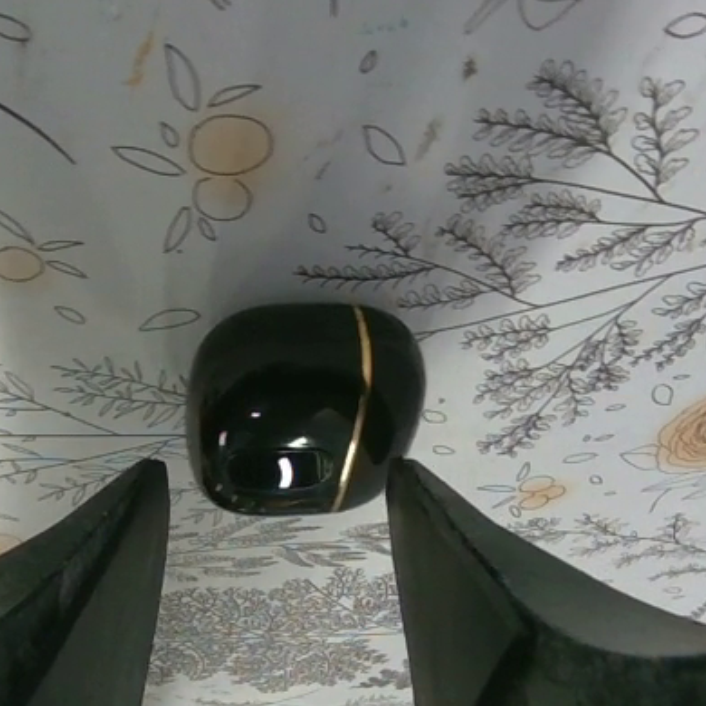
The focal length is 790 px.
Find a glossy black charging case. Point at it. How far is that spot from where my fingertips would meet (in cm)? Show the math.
Where the fingertips would meet: pixel (276, 471), depth: about 14.9 cm
Glossy black charging case: pixel (308, 370), depth: about 13.9 cm
Ahead = object depth - fingertip depth = 13.9 - 14.9 = -1.0 cm
Right of the fingertips: about 0.6 cm
Down from the fingertips: about -1.9 cm
Total distance = sqrt(ahead^2 + right^2 + down^2) = sqrt((-1.0)^2 + 0.6^2 + (-1.9)^2) = 2.2 cm
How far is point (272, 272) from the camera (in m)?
0.141
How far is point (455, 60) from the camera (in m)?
0.114
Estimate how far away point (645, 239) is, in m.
0.146
